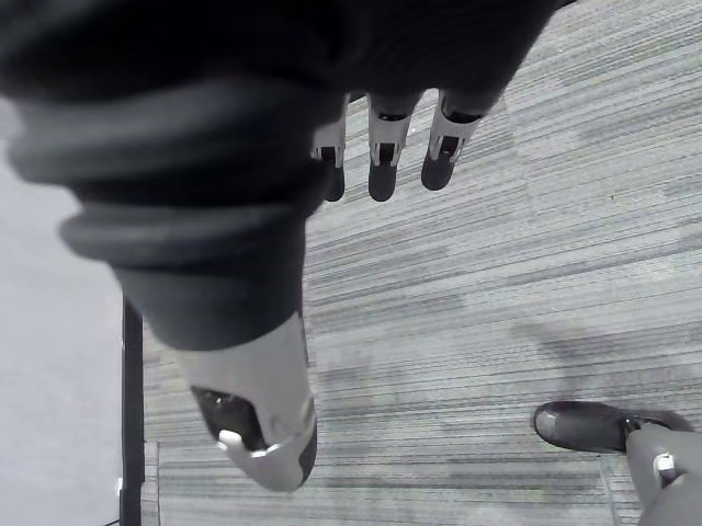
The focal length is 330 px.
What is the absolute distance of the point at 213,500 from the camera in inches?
27.36

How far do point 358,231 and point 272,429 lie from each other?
2.137 feet

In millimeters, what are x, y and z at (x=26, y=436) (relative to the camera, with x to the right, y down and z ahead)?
(-573, 294, 589)

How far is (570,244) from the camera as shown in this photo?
54.8 centimetres

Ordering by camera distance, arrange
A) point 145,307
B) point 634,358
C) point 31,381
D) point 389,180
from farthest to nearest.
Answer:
1. point 31,381
2. point 634,358
3. point 389,180
4. point 145,307

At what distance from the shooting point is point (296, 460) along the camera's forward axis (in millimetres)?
107

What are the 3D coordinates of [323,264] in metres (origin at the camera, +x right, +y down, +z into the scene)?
(-0.042, -0.024, 0.740)

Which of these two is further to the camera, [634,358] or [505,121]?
[505,121]

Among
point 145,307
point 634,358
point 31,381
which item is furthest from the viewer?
point 31,381

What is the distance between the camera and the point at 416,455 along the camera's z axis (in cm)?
57.8

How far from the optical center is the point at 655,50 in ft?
1.805

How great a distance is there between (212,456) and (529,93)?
3.219ft

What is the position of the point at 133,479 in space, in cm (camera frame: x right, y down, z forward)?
(-45.9, 44.9, 72.2)

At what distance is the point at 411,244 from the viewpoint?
0.662 metres

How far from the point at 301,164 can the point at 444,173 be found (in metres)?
0.134

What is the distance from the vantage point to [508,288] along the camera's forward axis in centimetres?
57.3

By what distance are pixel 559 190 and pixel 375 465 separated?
0.587m

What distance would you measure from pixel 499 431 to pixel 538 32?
59.6 cm

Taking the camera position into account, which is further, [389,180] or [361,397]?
[361,397]

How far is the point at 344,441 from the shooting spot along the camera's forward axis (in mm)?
634

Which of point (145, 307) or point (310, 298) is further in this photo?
point (310, 298)

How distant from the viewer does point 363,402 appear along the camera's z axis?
2.085ft

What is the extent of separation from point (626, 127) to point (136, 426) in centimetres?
114.1
